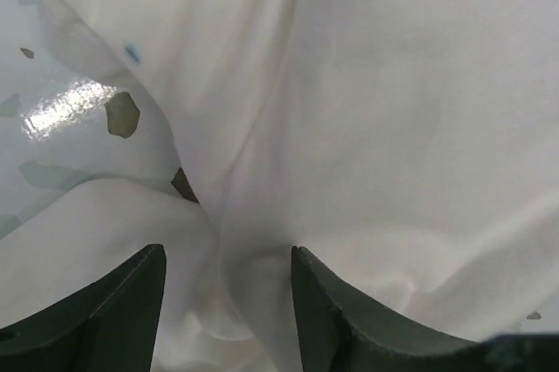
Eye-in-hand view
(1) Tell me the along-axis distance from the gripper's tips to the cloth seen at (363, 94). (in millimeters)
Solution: 44
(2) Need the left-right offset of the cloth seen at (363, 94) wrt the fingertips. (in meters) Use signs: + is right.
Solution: 0.051
